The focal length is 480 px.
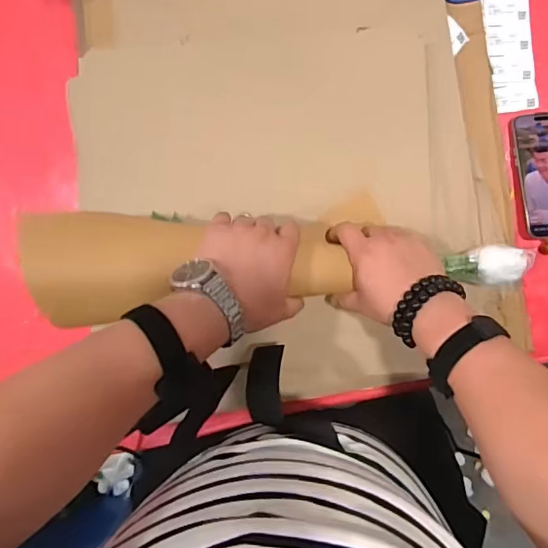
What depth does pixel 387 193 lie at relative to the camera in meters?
0.56

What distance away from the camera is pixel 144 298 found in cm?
45.5

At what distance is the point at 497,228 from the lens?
22.40 inches

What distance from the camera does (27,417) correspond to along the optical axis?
342 millimetres

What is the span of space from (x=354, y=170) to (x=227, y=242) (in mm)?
202

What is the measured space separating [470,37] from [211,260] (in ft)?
1.40

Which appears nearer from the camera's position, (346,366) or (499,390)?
(499,390)

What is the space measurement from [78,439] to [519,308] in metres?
0.49

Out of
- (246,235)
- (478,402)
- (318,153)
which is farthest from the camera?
(318,153)

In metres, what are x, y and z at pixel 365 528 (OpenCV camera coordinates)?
(0.061, 0.154, 0.326)

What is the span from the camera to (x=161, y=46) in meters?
0.58

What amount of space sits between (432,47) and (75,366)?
49.7 centimetres

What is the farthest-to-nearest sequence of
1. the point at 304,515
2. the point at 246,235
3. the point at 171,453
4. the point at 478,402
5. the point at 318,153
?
1. the point at 318,153
2. the point at 171,453
3. the point at 246,235
4. the point at 478,402
5. the point at 304,515

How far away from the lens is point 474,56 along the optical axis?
0.55 meters

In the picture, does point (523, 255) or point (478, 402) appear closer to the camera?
point (478, 402)

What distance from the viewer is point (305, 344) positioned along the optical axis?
0.64 metres

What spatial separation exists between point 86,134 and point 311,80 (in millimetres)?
283

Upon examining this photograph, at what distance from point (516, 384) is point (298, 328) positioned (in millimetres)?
313

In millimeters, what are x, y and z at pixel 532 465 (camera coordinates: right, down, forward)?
(182, 131, 338)

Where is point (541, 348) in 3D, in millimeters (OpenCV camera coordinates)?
(349, 96, 601)

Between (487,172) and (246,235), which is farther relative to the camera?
(487,172)

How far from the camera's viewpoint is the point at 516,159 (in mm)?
566

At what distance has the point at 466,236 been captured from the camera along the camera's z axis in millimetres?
566
